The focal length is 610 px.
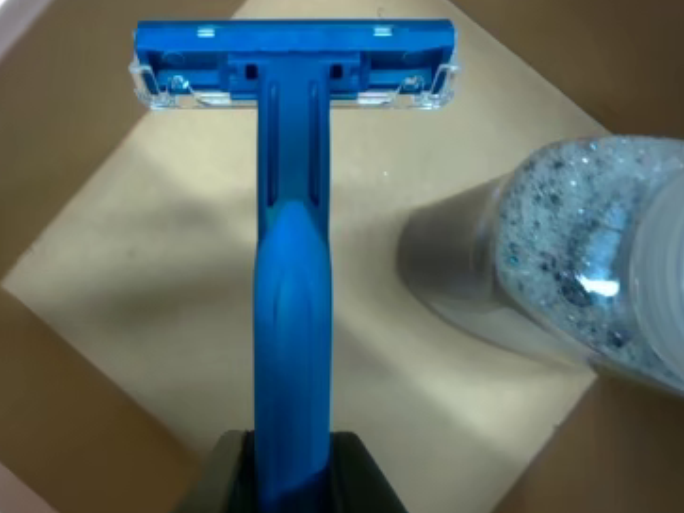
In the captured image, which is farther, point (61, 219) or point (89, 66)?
point (61, 219)

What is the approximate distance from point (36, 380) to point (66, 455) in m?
0.033

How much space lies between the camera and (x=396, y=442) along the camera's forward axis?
21.7cm

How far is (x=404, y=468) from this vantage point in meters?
0.217

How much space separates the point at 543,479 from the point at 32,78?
0.634 feet

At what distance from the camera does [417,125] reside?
0.728 ft

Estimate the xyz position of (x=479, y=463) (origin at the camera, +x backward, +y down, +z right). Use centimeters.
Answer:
(-21.9, 7.2, 4.7)

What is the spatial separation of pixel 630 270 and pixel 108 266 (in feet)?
0.538

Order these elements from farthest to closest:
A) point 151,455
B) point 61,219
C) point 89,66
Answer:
point 61,219
point 151,455
point 89,66

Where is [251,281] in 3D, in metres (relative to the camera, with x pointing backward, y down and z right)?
(-0.214, 0.009, -0.032)

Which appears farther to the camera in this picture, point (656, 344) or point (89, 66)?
point (89, 66)

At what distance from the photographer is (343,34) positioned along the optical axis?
3.61 inches

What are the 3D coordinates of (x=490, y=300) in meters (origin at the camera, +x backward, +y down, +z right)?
(-0.150, 0.010, 0.035)

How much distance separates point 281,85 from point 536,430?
0.579ft

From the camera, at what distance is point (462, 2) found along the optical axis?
22.1 centimetres

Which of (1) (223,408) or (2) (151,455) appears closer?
(2) (151,455)

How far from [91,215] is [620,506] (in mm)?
184

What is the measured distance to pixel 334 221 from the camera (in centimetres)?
21.7

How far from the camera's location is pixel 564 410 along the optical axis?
0.733 ft

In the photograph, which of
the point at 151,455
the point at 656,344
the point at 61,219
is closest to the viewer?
the point at 656,344

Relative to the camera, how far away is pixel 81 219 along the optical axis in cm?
20.8

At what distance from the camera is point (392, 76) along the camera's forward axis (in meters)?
0.101

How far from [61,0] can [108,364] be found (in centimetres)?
12.6
